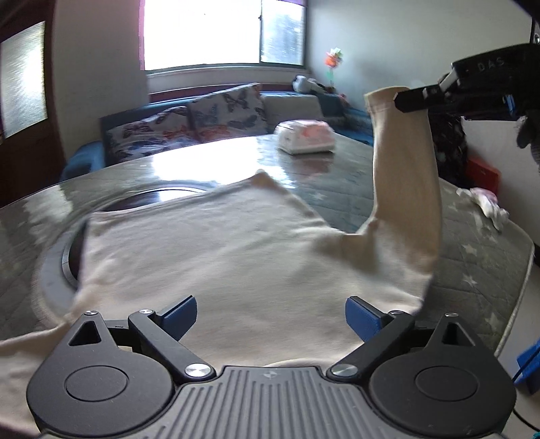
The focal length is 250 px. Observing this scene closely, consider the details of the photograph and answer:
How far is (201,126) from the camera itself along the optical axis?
169.7cm

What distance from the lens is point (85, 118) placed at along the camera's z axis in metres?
1.345

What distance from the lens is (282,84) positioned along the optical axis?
2523 mm

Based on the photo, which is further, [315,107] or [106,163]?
[315,107]

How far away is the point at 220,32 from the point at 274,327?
3080mm

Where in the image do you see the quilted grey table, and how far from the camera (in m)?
(479, 257), 0.250 m

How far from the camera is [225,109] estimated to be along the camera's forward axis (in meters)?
1.731

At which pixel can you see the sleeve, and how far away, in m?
(405, 176), 0.191 m

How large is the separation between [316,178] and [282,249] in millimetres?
209

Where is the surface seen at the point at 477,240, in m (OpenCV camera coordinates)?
(0.306, 0.005, 0.281)

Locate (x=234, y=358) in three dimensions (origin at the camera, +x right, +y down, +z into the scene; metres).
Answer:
(-0.025, 0.082, 0.156)

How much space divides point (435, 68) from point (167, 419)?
2519 mm

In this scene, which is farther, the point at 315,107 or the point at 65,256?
the point at 315,107

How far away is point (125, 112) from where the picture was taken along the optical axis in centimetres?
144.1

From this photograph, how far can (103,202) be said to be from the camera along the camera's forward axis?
353mm

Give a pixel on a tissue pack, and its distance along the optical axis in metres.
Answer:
[305, 137], 0.519 metres

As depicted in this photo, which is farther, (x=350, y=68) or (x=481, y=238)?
(x=350, y=68)

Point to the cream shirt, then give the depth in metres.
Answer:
(209, 257), 0.246 metres

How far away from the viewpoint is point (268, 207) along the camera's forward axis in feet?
1.057

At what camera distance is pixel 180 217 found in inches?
12.17

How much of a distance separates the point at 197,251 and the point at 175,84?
8.233 ft
